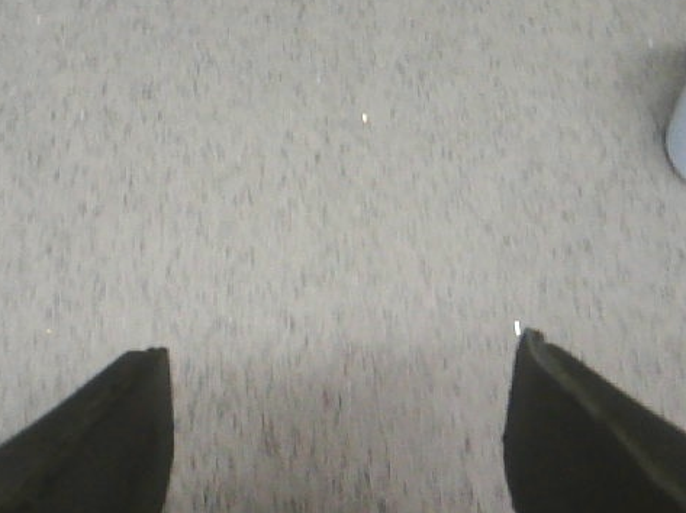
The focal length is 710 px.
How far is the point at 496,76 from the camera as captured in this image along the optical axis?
1.167 feet

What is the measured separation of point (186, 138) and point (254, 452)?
0.475 feet

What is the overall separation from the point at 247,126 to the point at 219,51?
4.7 centimetres

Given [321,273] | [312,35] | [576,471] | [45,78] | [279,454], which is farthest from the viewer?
[312,35]

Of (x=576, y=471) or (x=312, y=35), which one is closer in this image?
(x=576, y=471)

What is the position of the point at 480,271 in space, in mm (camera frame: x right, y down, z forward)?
(60, 7, 309)

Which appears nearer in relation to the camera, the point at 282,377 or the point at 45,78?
the point at 282,377

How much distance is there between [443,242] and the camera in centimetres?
31.4

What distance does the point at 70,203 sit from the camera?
308mm

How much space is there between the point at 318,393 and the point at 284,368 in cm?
1.6

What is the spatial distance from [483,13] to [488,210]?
119 millimetres

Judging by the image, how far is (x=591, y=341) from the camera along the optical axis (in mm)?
300

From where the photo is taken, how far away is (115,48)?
344 mm

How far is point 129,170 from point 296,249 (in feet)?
0.275

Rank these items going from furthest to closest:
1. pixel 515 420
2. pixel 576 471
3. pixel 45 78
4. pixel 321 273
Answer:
1. pixel 45 78
2. pixel 321 273
3. pixel 515 420
4. pixel 576 471

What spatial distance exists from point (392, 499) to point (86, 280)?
14.9cm

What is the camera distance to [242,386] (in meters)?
0.281

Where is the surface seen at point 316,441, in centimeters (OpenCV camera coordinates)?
(-1.0, 7.0, 27.4)

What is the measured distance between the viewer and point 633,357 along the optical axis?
0.299m

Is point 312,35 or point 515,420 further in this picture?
point 312,35

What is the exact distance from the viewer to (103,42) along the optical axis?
0.345 metres

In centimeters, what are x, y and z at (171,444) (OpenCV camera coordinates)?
(-2.8, 3.0, 11.7)

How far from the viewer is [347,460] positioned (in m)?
0.272
